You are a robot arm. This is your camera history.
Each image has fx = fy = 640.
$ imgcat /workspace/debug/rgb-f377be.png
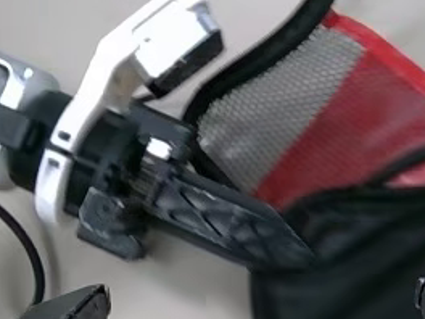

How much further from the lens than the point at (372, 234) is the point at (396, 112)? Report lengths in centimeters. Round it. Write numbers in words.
Five centimetres
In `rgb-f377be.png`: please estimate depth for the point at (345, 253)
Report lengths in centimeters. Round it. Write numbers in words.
Twenty-nine centimetres
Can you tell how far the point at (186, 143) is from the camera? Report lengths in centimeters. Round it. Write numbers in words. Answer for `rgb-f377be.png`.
Twenty-eight centimetres
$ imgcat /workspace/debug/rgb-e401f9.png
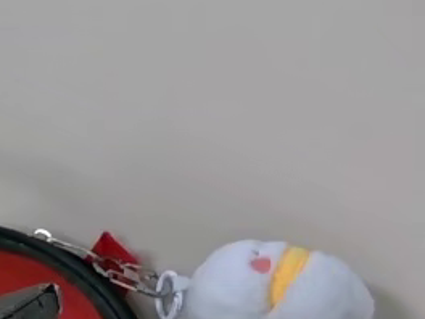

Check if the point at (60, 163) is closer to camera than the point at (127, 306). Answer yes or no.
No
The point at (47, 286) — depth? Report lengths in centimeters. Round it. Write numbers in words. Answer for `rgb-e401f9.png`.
Ten centimetres
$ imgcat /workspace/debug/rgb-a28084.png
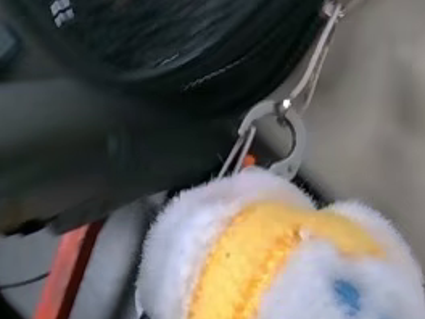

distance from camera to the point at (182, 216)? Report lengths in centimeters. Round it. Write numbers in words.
Eight centimetres
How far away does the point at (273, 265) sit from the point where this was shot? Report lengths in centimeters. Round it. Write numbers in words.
Six centimetres
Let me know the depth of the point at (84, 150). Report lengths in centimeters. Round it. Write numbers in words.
Forty-two centimetres
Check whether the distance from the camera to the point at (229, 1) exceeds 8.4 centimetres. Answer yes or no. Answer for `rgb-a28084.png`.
Yes
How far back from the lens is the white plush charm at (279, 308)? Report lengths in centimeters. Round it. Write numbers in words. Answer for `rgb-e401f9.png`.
Twenty-two centimetres
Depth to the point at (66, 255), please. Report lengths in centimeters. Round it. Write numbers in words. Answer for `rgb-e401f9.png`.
Twenty-six centimetres
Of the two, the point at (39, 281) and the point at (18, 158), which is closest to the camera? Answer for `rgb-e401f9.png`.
The point at (39, 281)
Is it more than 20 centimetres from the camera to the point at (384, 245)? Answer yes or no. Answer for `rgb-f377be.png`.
Yes
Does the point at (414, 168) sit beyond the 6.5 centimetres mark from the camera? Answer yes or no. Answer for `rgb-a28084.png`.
Yes
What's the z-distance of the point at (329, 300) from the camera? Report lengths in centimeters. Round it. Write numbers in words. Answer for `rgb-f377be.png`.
Twenty-eight centimetres
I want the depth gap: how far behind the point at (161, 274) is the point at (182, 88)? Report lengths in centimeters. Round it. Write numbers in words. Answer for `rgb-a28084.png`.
Nine centimetres
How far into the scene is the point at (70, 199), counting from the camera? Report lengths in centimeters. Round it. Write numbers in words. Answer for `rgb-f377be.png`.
Twenty-eight centimetres
